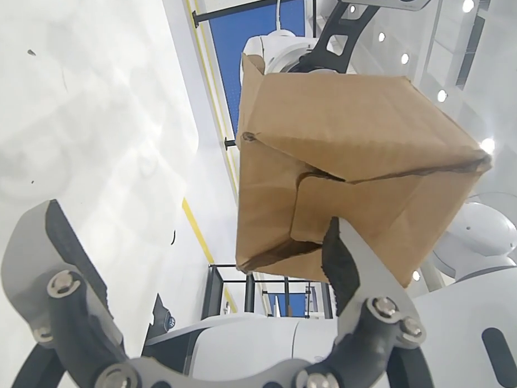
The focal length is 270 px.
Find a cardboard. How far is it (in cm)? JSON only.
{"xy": [358, 148], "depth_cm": 10.2}
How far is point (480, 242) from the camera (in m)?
0.432
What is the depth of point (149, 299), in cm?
38.7
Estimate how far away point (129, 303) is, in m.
0.334
